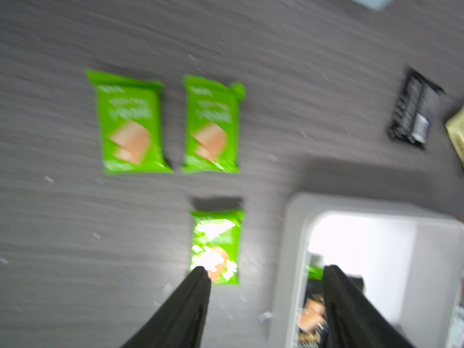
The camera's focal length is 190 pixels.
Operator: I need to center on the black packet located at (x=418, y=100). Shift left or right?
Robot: right
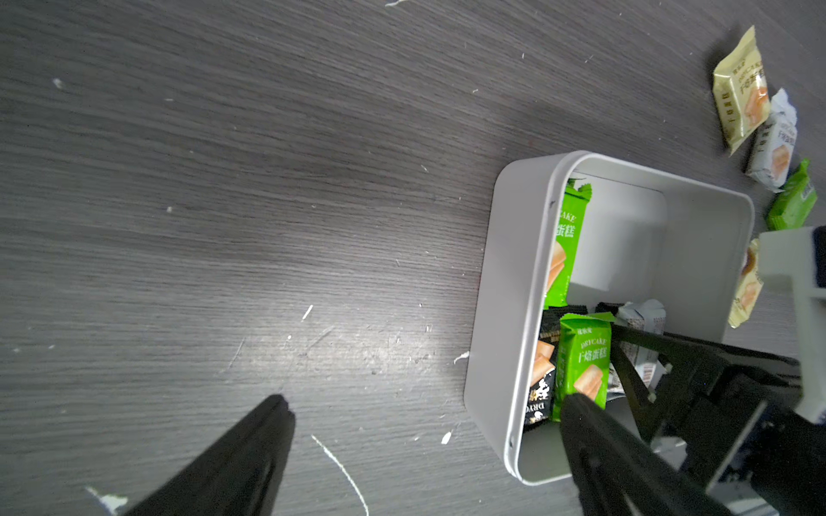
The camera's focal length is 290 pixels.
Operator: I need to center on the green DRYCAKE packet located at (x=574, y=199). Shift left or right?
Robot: right
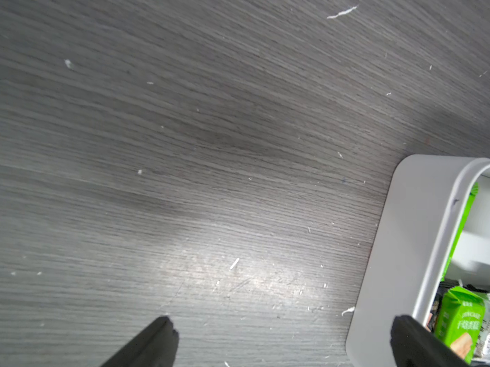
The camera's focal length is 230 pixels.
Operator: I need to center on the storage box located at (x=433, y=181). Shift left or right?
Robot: right
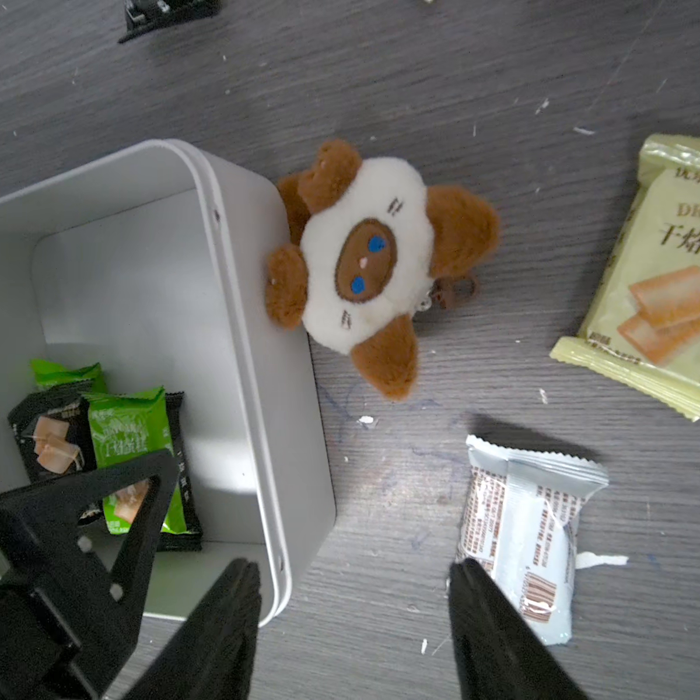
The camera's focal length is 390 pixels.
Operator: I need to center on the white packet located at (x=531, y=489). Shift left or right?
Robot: right
